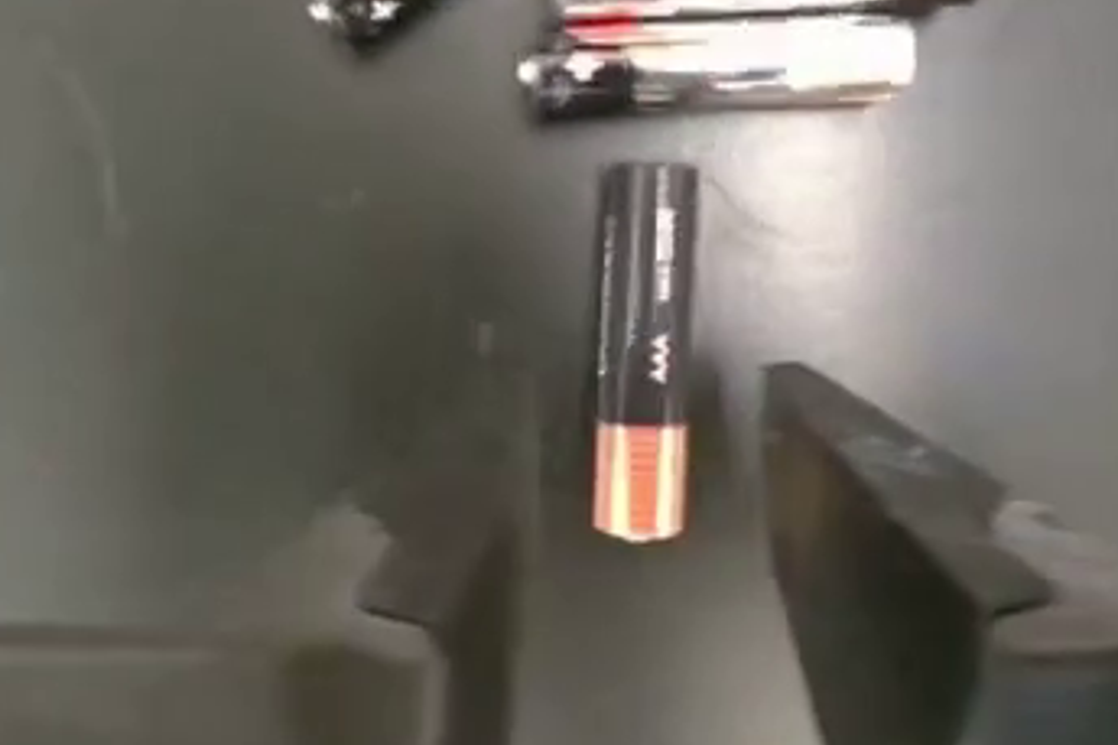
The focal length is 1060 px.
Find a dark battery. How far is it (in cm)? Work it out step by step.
Pixel: (645, 190)
Edge pixels: (636, 541), (650, 164)
Apparent span = √((650 - 636)² + (541 - 164)²) = 377 px
Physical span ≈ 4.2 cm
Depth = focal length · physical span / apparent span = 1060 · 4.2 / 377 = 11.8 cm
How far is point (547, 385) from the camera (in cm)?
13.3
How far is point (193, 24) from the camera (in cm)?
13.2
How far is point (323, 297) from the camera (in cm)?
13.3
